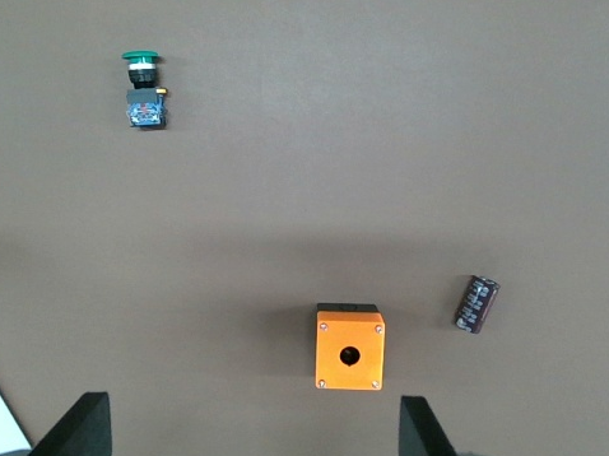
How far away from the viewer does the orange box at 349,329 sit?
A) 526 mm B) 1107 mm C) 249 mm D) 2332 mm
A) 526 mm
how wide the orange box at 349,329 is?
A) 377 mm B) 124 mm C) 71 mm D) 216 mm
C) 71 mm
